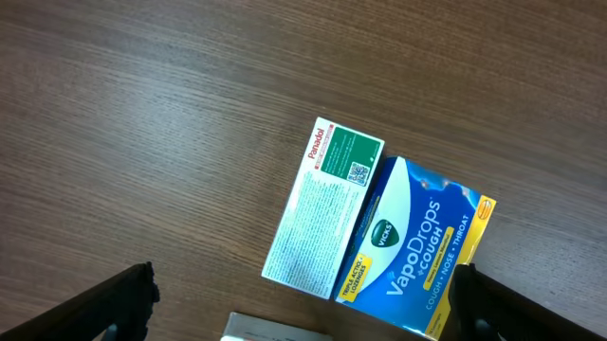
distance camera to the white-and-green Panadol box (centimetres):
21.6
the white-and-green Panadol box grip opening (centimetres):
5.0
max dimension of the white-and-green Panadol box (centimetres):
11.8
